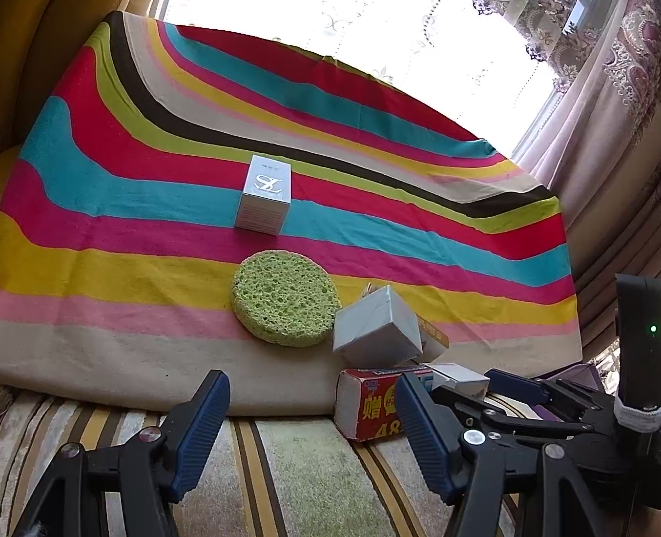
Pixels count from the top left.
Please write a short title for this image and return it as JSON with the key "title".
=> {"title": "Robot Grippers Facing Small Items on a Striped Cloth"}
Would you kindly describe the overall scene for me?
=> A brightly striped cloth is draped over what looks like a piece of furniture in front of a bright window with patterned curtains. Several small boxes and a round, green, porous disc rest on it, and black gripper parts with blue pads reach in from the bottom of the view.
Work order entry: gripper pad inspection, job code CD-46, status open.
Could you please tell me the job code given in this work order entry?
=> CD-46
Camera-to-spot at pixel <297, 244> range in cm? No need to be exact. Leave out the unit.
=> 27
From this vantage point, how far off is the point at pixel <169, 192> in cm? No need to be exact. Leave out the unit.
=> 25
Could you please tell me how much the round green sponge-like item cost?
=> I can't tell its price from the photo.
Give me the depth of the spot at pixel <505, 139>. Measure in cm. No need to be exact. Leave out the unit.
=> 73
